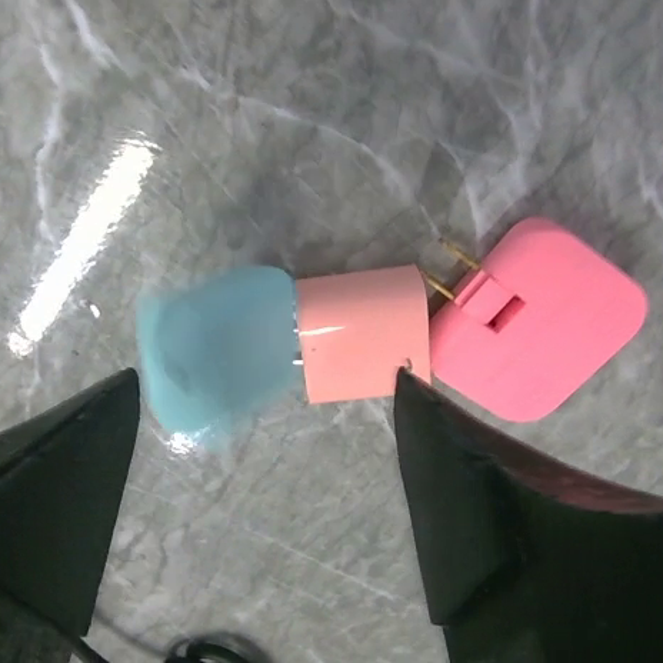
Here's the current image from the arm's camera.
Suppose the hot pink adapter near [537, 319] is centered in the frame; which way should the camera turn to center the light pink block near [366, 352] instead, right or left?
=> Left
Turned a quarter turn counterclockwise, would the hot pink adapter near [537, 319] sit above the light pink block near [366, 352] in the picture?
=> Yes
